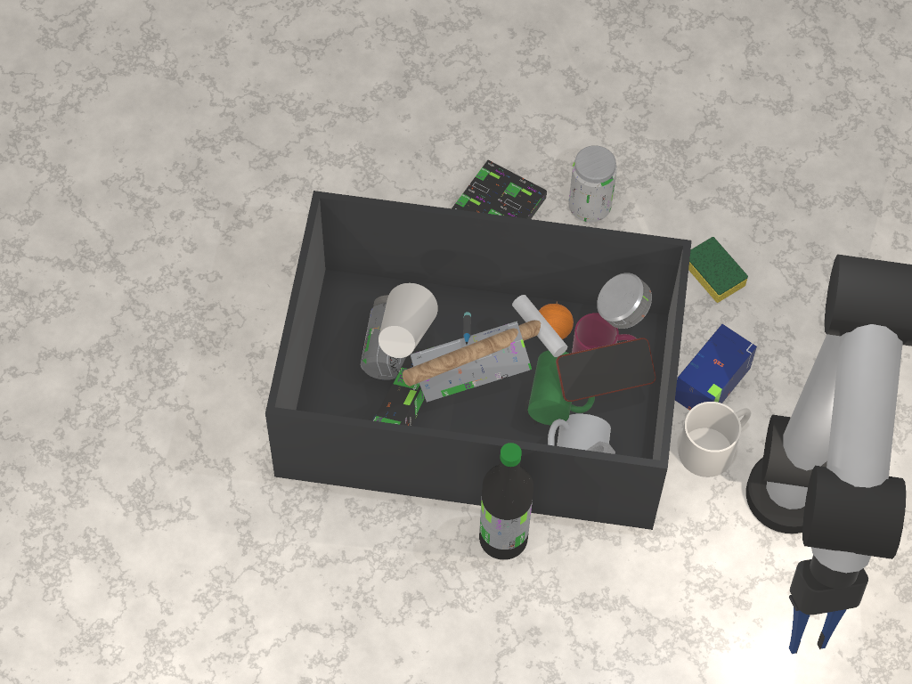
Question: Compute the depth of the jar located at <592, 183> in camera coordinates.
Answer: 3.32 meters

Question: Give an estimate of the distance between the cup located at <406, 319> and the hammer located at <492, 345>.
Answer: 0.14 meters

Question: What's the depth of the hammer located at <492, 345> in this frame?
Answer: 3.06 meters

Question: how far between the surface at <343, 1> and the surface at <768, 44>
Answer: 0.77 meters

Question: Estimate the real-world distance between the surface at <118, 434> and the mug located at <711, 438>.
Answer: 0.95 meters

Question: Distance between the surface at <825, 418> and the jar located at <592, 183> please
Answer: 0.70 meters

Question: The cup located at <406, 319> is how far from the camera?
Answer: 3.11 meters

